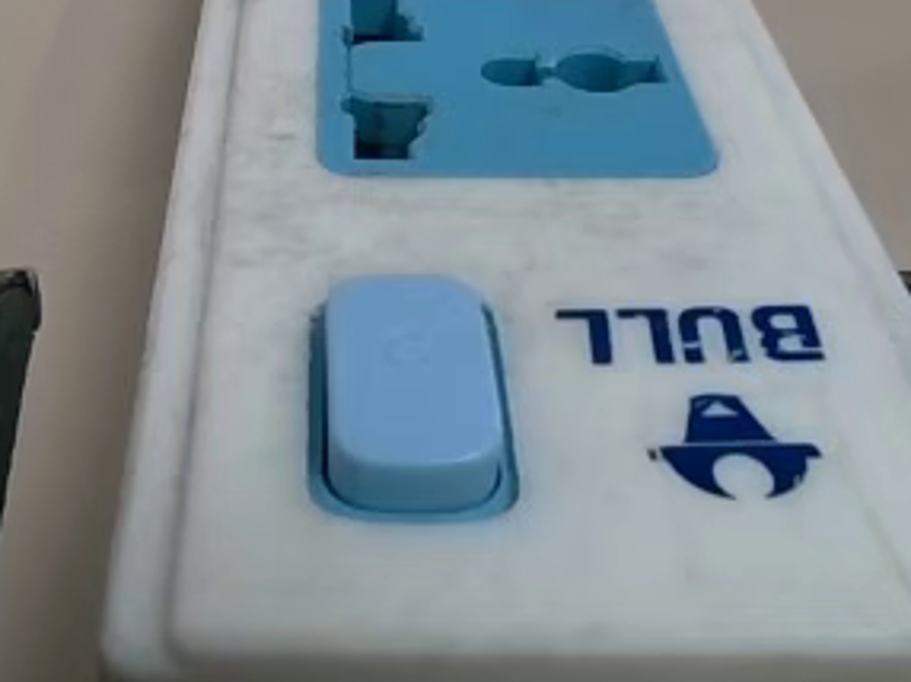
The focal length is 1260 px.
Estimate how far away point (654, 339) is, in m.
0.09
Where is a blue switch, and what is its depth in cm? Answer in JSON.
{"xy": [415, 450], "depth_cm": 7.6}
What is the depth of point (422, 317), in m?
0.09
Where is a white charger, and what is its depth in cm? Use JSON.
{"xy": [578, 556], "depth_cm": 7.5}
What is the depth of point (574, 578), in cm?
7.3
